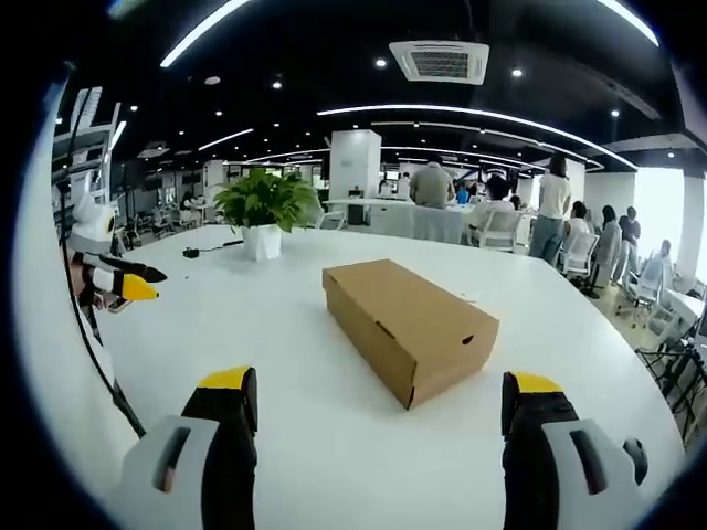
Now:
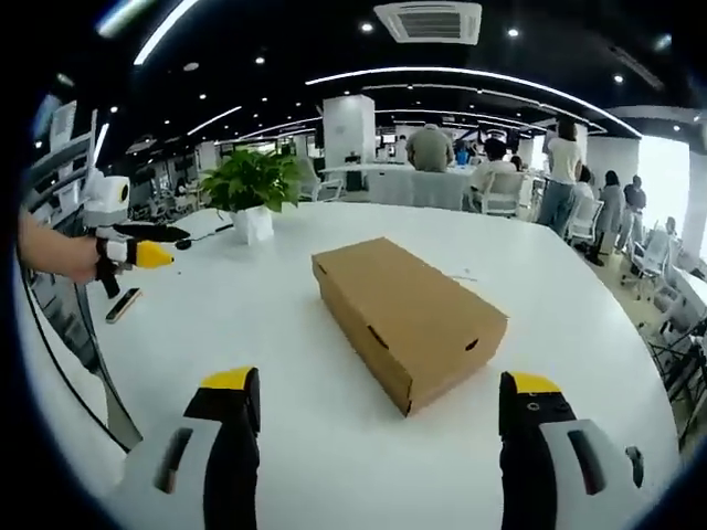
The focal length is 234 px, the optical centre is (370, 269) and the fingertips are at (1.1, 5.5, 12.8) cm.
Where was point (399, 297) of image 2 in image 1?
[403, 302]
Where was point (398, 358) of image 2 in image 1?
[403, 345]
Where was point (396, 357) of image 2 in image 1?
[401, 344]
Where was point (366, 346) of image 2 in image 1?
[371, 344]
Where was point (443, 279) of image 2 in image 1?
[440, 291]
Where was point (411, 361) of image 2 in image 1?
[415, 348]
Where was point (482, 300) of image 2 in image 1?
[474, 308]
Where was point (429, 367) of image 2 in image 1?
[431, 353]
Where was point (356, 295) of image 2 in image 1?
[364, 297]
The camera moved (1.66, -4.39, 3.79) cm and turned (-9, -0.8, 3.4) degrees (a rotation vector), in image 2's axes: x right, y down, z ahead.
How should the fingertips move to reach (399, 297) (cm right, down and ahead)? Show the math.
In image 1: (403, 302)
Lens distortion: small
Without the rotation = (403, 302) rotated by (9, 0.8, -3.4) degrees = (407, 263)
Shift in y = 263 - 297 = -34 px
Pixels from centre = 263 - 269 = -6 px
Depth = (focal length * move down - pixels from centre * move ahead) / shift = (234 * (-4.39) - (-6) * 3.79) / (-34) = (-1027.26 - (-22.74)) / (-34) = -1004.52 / (-34) = 29.5 cm
Right of the camera = (x - centre x) * depth / focal length = (399 - 370) * 29.5 / 234 = 3.7 cm
Down from the camera = (y - centre y) * depth / focal length = (297 - 269) * 29.5 / 234 = 3.5 cm
Offset = (right, down, depth) - fingertips = (3.7, 3.5, 29.5) - (1.1, 5.5, 12.8) = (2.6, -2.0, 16.7) cm
Between the fingers? no
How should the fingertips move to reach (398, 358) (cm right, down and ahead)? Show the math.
In image 1: (403, 345)
Lens distortion: small
Without the rotation = (403, 345) rotated by (9, 0.8, -3.4) degrees = (408, 304)
Shift in y = 304 - 358 = -54 px
Pixels from centre = 304 - 269 = 35 px
Depth = (focal length * move down - pixels from centre * move ahead) / shift = (234 * (-4.39) - 35 * 3.79) / (-54) = (-1027.26 - 132.65) / (-54) = -1159.91 / (-54) = 21.5 cm
Right of the camera ~ 2.7 cm
Down from the camera ~ 8.6 cm
Offset = (right, down, depth) - fingertips = (2.7, 8.6, 21.5) - (1.1, 5.5, 12.8) = (1.6, 3.1, 8.7) cm
Between the fingers? no
